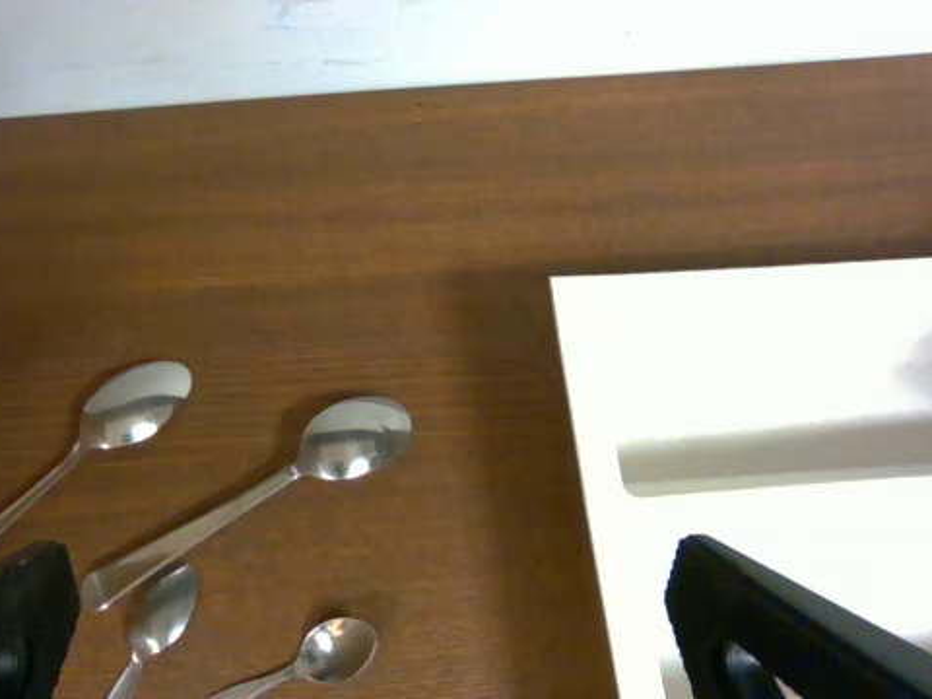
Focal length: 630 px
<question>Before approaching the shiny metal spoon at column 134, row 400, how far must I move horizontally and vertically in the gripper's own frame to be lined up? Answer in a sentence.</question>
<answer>It's 132 mm to the left and 103 mm down.</answer>
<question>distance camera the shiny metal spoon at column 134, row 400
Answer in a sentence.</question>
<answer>It's roughly 343 mm from the lens.</answer>
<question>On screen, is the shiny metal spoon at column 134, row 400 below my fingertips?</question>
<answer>No.</answer>
